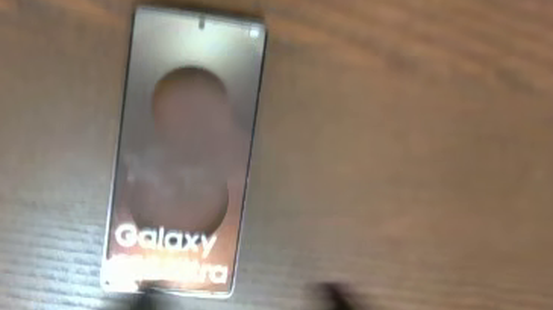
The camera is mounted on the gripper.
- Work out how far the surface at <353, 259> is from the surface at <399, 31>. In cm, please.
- roughly 15.0 centimetres
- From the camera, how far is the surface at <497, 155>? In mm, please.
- roughly 342 millimetres
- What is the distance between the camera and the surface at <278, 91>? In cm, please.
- roughly 29.7 centimetres
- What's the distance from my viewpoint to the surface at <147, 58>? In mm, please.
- roughly 267 millimetres
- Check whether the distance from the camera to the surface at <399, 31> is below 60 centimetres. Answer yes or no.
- yes
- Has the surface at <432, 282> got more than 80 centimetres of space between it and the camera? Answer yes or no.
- no
